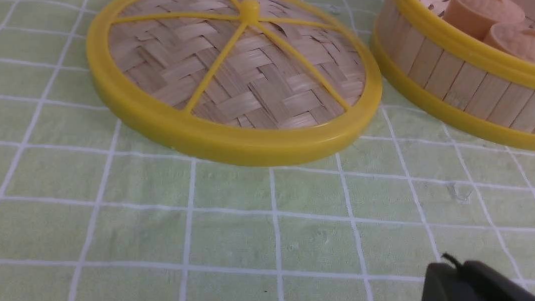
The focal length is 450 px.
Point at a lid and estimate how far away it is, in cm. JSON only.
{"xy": [282, 83], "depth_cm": 30.3}
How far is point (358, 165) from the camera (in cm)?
30.3
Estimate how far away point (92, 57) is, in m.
0.295
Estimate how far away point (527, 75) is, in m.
0.316
